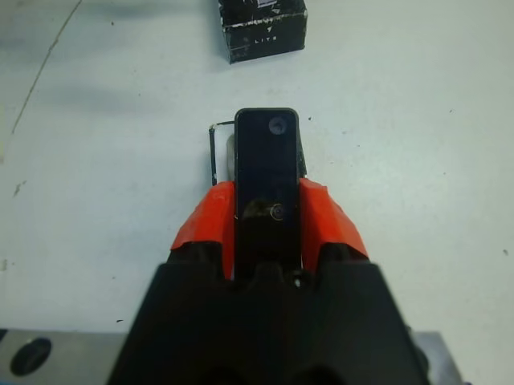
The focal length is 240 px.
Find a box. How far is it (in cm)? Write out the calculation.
Pixel: (261, 28)
Opposite edges: (223, 31), (305, 31)
Size in pixels = 305 - 223 = 82 px
Real size: about 5.5 cm
Depth = focal length * real size / size in pixels = 240 * 5.5 / 82 = 16.1 cm
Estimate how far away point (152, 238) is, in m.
0.144
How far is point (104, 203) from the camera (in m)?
0.153
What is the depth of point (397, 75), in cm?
16.0
